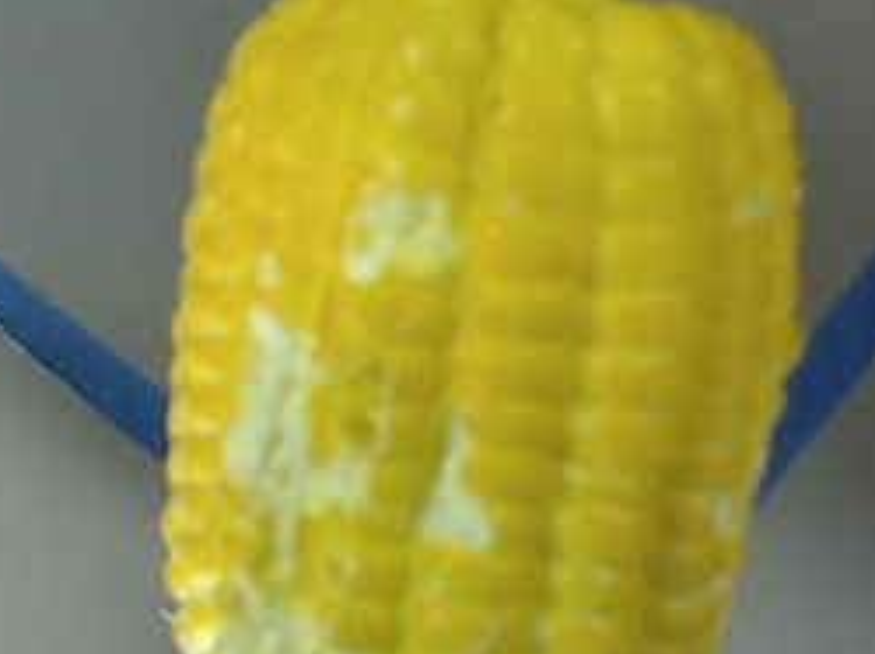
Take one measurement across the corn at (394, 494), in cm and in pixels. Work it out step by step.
Physical span ≈ 4.3 cm
Edge pixels: (171, 471), (742, 530)
Span in pixels = √((742 − 171)² + (530 − 471)²) = 574 px
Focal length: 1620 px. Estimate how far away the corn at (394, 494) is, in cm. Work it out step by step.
Depth = focal length × physical span / span in pixels = 1620 × 4.3 / 574 = 12.1 cm
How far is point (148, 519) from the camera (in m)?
0.272
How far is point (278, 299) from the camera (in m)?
0.118
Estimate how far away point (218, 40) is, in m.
0.268
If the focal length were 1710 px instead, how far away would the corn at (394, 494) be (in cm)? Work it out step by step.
Depth = focal length × physical span / span in pixels = 1710 × 4.3 / 574 = 12.8 cm
